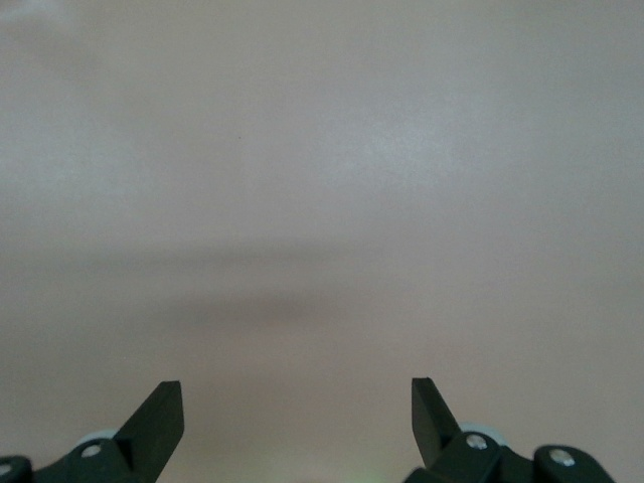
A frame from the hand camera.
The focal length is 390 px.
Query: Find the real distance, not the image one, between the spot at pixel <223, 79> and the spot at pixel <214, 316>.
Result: 15.3 inches
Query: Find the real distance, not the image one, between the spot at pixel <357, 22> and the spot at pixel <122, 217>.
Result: 19.4 inches
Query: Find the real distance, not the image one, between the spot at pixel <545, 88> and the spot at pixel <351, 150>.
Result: 12.4 inches
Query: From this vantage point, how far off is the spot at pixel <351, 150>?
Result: 24.4 inches
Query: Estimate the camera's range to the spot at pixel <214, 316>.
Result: 26.2 inches
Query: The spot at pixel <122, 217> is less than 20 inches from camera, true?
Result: no
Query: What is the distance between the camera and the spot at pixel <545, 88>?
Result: 23.5 inches
